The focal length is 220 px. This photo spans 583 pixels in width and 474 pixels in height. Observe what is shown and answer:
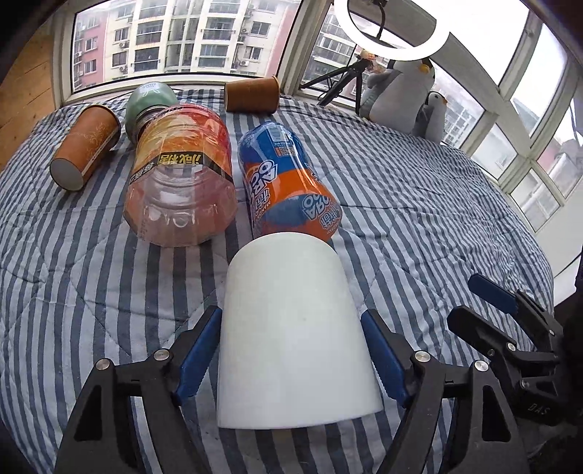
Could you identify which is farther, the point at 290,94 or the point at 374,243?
the point at 290,94

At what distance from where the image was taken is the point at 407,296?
0.641ft

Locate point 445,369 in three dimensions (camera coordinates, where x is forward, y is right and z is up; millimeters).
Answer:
(61, 57, -45)

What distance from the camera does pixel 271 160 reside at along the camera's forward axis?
16.2cm

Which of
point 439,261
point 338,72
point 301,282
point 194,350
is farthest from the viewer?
point 338,72

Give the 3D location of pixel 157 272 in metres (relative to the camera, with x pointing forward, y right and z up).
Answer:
(0.142, -0.099, -0.017)

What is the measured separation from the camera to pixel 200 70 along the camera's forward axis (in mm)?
421

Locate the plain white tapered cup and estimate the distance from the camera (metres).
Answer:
[292,335], 0.078 metres

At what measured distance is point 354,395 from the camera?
0.216 ft

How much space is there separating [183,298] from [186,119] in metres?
0.13

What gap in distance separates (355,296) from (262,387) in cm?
12.9

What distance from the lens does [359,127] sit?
43.7cm

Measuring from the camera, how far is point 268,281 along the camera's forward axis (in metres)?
0.10

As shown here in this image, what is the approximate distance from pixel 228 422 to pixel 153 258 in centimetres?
13.1

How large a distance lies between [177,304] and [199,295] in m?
0.02

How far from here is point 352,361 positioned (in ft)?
0.25

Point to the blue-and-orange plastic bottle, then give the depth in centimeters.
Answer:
[288, 179], 14.6 centimeters

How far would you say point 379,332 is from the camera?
9.1cm

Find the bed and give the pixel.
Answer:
(419,226)

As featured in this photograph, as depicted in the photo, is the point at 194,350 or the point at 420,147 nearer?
the point at 194,350
